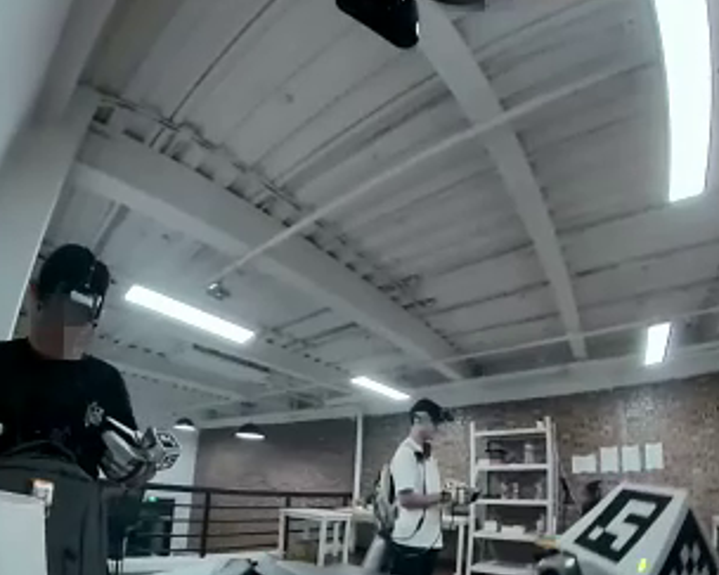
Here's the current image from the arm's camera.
Is the spot at (214, 169) more than 4.5 m from where the picture was taken? Write 1 for yes and 0 for no.
Answer: 0
Which sits further from the lens, the spot at (185, 270) or the spot at (523, 117)?
Answer: spot at (185, 270)
Is the spot at (173, 221) at a shallower depth than the spot at (173, 233)? Write 1 for yes and 0 for no.
Answer: 1
